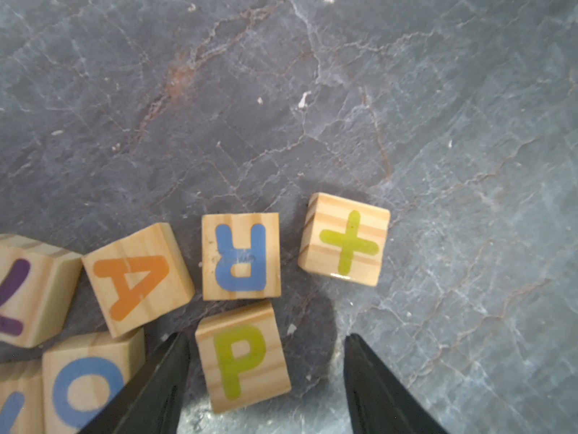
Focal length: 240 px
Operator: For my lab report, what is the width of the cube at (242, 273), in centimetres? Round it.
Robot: Approximately 3 cm.
